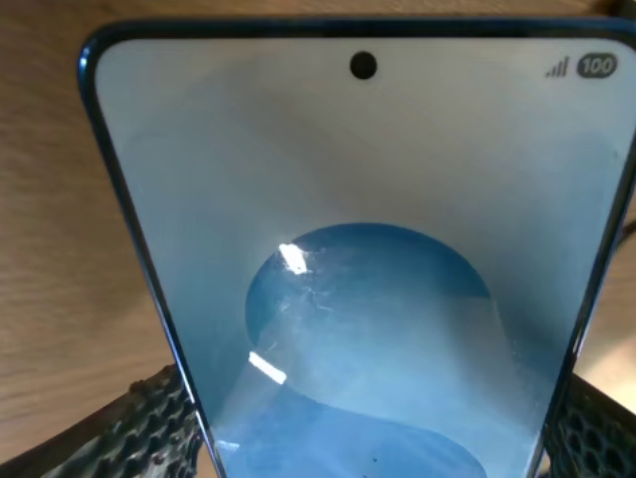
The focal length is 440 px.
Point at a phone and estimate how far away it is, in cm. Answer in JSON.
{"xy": [373, 168], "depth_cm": 6.2}
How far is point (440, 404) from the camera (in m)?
0.085
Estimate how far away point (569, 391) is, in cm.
8.0
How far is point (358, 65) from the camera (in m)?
0.055
